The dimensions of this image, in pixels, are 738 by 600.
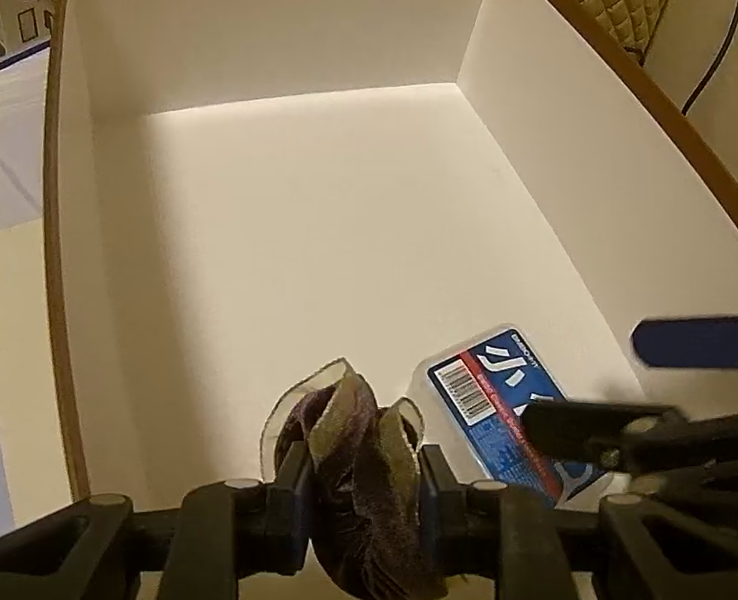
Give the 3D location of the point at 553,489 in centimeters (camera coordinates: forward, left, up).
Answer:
(22.7, -7.2, -7.4)

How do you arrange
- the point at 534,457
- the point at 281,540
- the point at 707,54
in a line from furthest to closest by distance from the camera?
the point at 707,54
the point at 534,457
the point at 281,540

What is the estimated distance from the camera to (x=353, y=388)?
0.150m

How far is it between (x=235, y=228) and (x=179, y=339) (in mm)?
69

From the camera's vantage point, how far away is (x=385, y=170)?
0.350 meters

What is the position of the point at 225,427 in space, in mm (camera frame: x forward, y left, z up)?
(251, 60, -53)

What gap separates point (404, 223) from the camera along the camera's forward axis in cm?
33.2

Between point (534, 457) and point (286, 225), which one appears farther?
point (286, 225)

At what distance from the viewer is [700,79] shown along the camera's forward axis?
68.6cm

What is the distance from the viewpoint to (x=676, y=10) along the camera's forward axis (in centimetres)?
67.8

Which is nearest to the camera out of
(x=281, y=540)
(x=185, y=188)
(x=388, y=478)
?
(x=281, y=540)

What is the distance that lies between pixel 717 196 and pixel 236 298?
0.725 feet

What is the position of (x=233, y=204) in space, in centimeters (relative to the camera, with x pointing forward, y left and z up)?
(31.6, 7.1, 5.0)

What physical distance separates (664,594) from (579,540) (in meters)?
0.026

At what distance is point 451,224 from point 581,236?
7.2 centimetres

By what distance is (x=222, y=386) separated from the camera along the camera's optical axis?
0.858 feet

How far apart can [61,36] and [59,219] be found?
0.099 m

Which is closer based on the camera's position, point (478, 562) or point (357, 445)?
point (478, 562)

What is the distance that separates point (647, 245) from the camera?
275 mm

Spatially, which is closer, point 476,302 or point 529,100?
point 476,302

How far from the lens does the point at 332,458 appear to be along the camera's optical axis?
136 millimetres

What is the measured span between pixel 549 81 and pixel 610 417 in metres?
0.224

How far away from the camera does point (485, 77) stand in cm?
37.4
